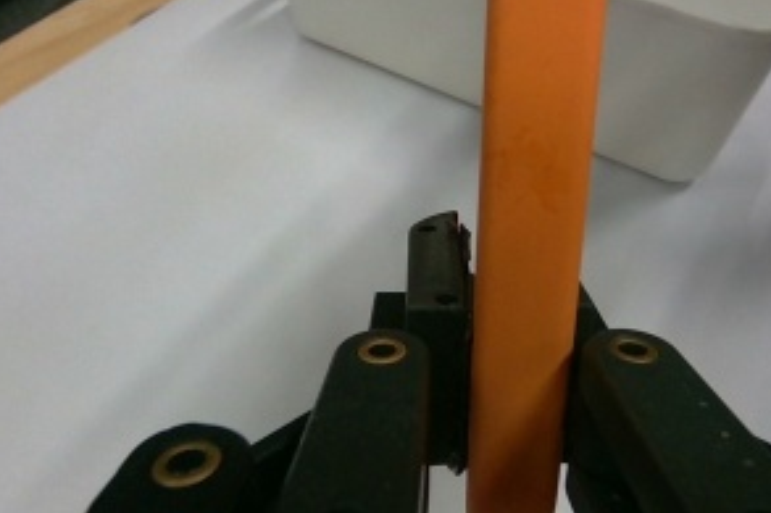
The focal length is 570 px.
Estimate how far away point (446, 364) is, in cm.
8.6
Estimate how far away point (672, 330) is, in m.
0.24
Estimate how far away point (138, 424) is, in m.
0.22
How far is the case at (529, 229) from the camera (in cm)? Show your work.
True span ~ 1.3 cm
Edge pixels: (481, 227), (583, 232)
Span in pixels = sqrt((583 - 481)**2 + (232 - 227)**2) = 102 px
Distance = focal length * true span / span in pixels = 570 * 1.3 / 102 = 7.3 cm
